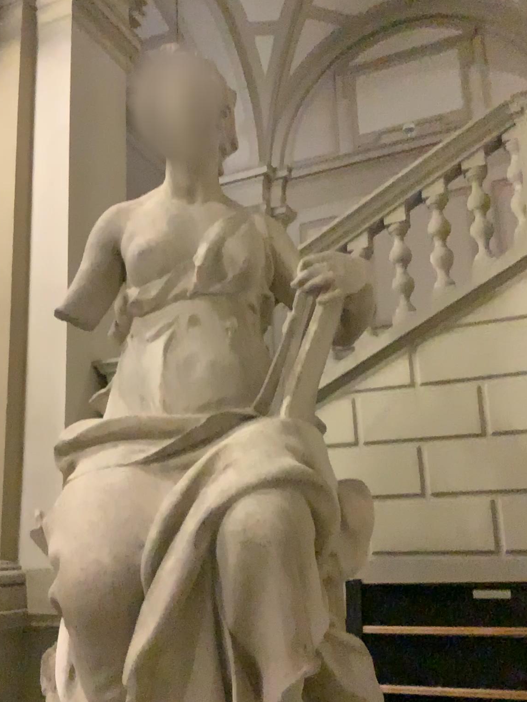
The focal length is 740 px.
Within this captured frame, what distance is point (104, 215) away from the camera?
302 centimetres

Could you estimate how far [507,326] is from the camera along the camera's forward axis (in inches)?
156

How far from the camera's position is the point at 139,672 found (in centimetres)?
187

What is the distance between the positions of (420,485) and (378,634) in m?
0.90

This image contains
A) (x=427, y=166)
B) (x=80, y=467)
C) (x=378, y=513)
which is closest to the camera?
(x=80, y=467)

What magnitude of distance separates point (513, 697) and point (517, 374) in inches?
61.6

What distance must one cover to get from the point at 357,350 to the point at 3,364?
2.26 meters

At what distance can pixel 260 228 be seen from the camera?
3.01 meters

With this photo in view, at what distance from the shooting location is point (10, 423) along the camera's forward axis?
15.1 feet

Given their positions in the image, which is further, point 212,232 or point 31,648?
point 31,648

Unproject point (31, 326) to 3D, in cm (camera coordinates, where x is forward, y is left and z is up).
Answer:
(476, 150, 16)

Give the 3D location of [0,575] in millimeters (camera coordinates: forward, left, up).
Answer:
(4300, 1553, -1327)

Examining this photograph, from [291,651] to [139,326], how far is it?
1.36 m

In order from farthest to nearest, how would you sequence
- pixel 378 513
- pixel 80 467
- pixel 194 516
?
pixel 378 513
pixel 80 467
pixel 194 516

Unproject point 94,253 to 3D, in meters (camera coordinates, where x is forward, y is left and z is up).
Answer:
(2.96, 0.68, 0.39)

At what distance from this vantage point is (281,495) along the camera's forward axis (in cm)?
205

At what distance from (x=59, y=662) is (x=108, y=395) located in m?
0.93

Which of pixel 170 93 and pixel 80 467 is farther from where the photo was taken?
pixel 170 93

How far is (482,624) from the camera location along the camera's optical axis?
10.7ft

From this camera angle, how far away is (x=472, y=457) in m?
3.89

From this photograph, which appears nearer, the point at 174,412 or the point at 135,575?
the point at 135,575

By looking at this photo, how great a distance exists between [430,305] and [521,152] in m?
0.99

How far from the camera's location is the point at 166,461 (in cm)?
245
